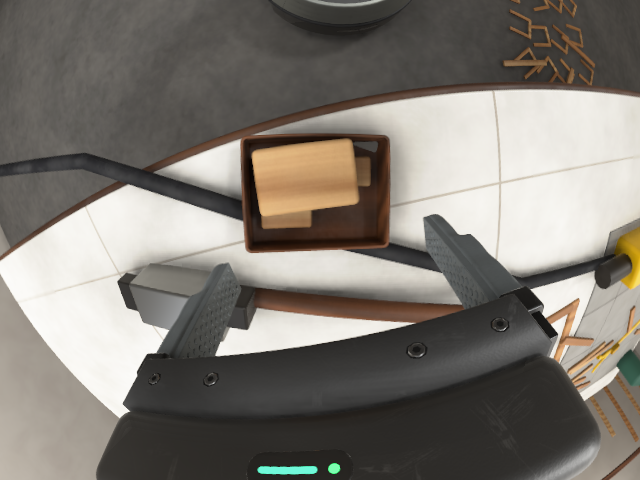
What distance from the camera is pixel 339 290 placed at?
1.178ft

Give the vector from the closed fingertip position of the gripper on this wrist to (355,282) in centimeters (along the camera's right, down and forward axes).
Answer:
(4.2, 4.6, 20.1)

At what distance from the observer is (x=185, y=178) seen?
0.941 feet

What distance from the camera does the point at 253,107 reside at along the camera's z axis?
3.113 ft

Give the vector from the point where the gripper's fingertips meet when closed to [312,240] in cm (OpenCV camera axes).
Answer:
(-1.1, -0.8, 13.9)

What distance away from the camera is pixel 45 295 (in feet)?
1.23

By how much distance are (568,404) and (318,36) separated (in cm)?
111.6

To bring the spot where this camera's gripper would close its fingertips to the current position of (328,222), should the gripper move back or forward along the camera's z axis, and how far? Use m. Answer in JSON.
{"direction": "forward", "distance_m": 0.138}

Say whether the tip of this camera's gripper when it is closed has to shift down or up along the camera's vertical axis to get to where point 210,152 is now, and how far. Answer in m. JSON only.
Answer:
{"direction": "up", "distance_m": 0.104}

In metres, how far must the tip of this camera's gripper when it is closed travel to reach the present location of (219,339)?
0.07

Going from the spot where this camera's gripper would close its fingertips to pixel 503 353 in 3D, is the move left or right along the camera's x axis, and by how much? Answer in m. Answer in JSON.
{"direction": "right", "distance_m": 0.034}

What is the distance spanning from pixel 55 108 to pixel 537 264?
1.92 meters

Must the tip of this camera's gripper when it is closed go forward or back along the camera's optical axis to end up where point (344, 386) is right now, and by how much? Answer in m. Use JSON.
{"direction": "back", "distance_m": 0.101}

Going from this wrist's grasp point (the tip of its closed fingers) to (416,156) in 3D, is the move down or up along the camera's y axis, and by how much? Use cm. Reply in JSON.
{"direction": "up", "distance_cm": 10.0}

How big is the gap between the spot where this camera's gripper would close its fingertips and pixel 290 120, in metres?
0.18

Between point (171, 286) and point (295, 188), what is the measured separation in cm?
19.7

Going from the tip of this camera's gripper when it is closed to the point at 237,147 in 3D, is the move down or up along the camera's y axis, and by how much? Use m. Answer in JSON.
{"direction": "up", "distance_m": 0.107}

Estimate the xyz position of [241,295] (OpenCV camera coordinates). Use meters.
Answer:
(-0.095, 0.067, 0.323)

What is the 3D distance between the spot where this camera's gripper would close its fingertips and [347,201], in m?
0.10

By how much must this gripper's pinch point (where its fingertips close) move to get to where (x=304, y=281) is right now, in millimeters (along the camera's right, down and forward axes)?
(-23, 44, 199)
